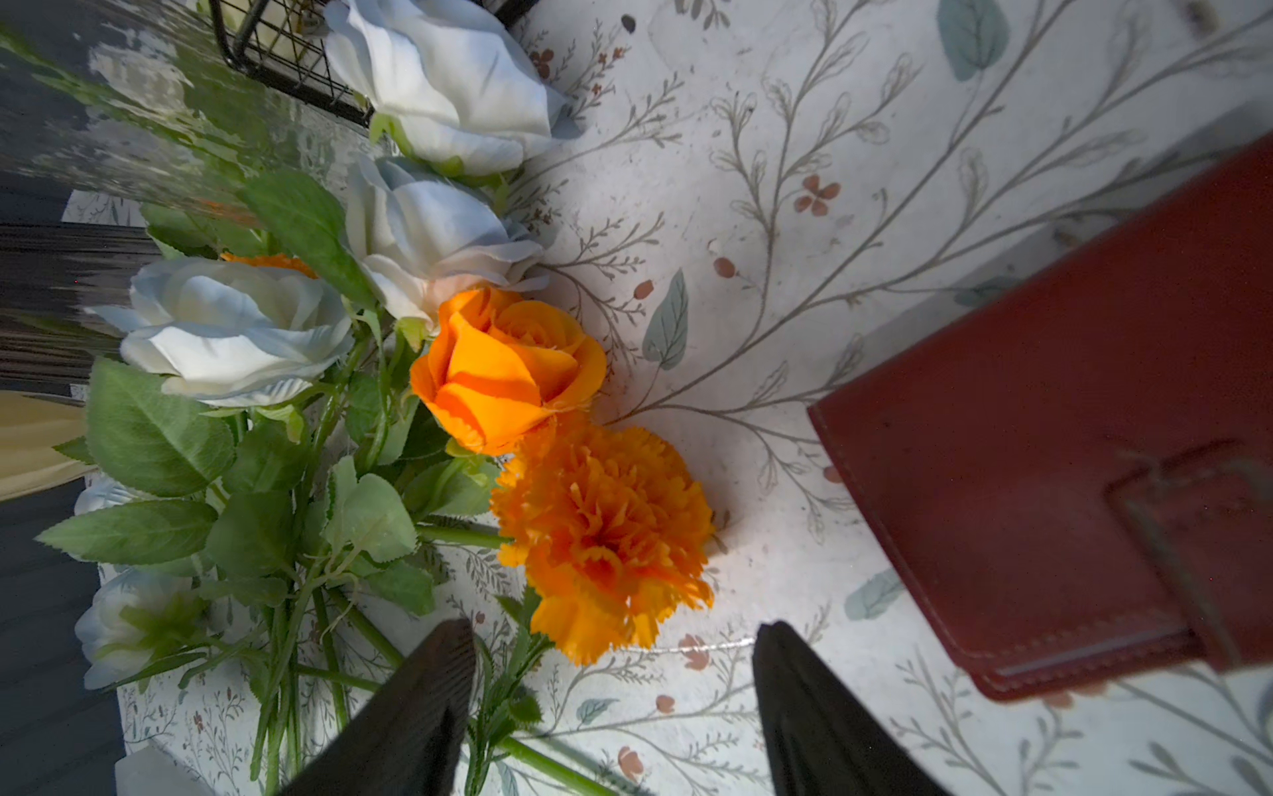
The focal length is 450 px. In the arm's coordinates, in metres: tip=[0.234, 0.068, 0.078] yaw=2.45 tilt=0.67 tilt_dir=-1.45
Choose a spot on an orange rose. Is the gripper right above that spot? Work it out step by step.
Orange rose: at (507, 365)
Going straight down, the gripper lands at: (682, 580)
Offset right in the picture ≈ -0.054 m
Offset up in the picture ≈ 0.057 m
Picture right, in the arm's axes = (cos(yaw), sin(yaw)) = (cos(2.45), sin(2.45)) = (-0.770, 0.638)
Picture up, in the arm's axes = (-sin(yaw), cos(yaw)) = (-0.638, -0.770)
Move = offset right * picture right + offset up * picture up = -0.054 * (-0.770, 0.638) + 0.057 * (-0.638, -0.770) = (0.005, -0.078) m
Goal = tip + move = (0.234, 0.068) + (0.005, -0.078) = (0.239, -0.010) m
Length of the move = sqrt(0.005^2 + (-0.078)^2) = 0.078 m
Lined up (within 0.02 m)? 0.078 >= 0.02, so no
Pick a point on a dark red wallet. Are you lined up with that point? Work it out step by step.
Dark red wallet: at (1068, 448)
Going straight down, the gripper lands at: (682, 580)
Offset right in the picture ≈ 0.081 m
Offset up in the picture ≈ 0.040 m
Picture right, in the arm's axes = (cos(yaw), sin(yaw)) = (cos(2.45), sin(2.45)) = (-0.770, 0.638)
Picture up, in the arm's axes = (-sin(yaw), cos(yaw)) = (-0.638, -0.770)
Move = offset right * picture right + offset up * picture up = 0.081 * (-0.770, 0.638) + 0.040 * (-0.638, -0.770) = (-0.088, 0.021) m
Goal = tip + move = (0.234, 0.068) + (-0.088, 0.021) = (0.146, 0.089) m
Length of the move = sqrt((-0.088)^2 + 0.021^2) = 0.090 m
Lined up (within 0.02 m)? 0.090 >= 0.02, so no
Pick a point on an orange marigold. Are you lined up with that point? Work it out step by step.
Orange marigold: at (605, 531)
Going straight down, the gripper lands at: (682, 580)
Offset right in the picture ≈ -0.021 m
Offset up in the picture ≈ 0.011 m
Picture right, in the arm's axes = (cos(yaw), sin(yaw)) = (cos(2.45), sin(2.45)) = (-0.770, 0.638)
Picture up, in the arm's axes = (-sin(yaw), cos(yaw)) = (-0.638, -0.770)
Move = offset right * picture right + offset up * picture up = -0.021 * (-0.770, 0.638) + 0.011 * (-0.638, -0.770) = (0.009, -0.022) m
Goal = tip + move = (0.234, 0.068) + (0.009, -0.022) = (0.243, 0.046) m
Length of the move = sqrt(0.009^2 + (-0.022)^2) = 0.024 m
Lined up (within 0.02 m)? 0.024 >= 0.02, so no
